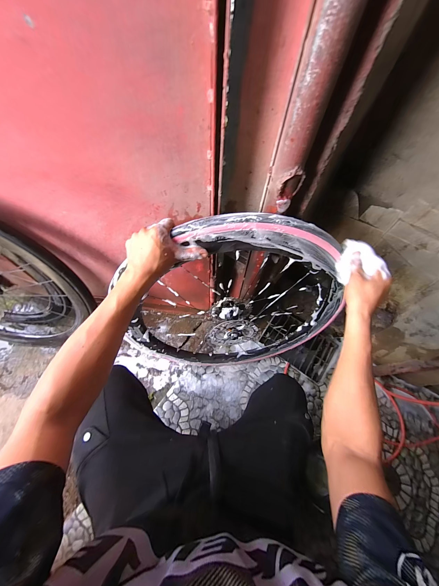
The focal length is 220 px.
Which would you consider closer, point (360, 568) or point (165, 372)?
point (360, 568)

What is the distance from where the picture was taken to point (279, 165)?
348mm

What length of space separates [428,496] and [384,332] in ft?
1.87

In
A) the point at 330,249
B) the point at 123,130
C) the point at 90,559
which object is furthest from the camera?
the point at 330,249

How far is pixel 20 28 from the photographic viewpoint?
10.55 inches

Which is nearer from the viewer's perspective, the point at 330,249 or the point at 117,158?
the point at 117,158

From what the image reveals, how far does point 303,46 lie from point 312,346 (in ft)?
3.16

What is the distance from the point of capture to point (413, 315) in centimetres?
67.8

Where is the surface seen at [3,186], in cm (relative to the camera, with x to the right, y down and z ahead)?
(-48.0, -23.7, 48.3)

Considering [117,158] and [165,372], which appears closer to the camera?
[117,158]

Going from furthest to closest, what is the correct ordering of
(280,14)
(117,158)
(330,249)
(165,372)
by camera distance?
(165,372)
(330,249)
(117,158)
(280,14)

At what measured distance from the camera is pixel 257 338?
976 mm

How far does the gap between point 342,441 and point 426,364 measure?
1.873 ft

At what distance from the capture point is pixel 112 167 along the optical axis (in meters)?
0.42

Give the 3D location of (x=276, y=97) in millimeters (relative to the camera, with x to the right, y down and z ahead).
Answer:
(88, -301, 334)

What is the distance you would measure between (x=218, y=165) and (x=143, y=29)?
0.18 metres

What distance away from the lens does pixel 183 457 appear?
476mm

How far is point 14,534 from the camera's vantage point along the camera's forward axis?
7.38 inches

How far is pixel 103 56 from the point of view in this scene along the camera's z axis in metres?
0.28

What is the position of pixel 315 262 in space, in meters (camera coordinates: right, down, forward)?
(0.219, -0.070, 0.494)

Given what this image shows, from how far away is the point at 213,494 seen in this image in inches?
17.45

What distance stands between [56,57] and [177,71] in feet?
0.53

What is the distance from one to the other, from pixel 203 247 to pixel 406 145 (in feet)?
1.59
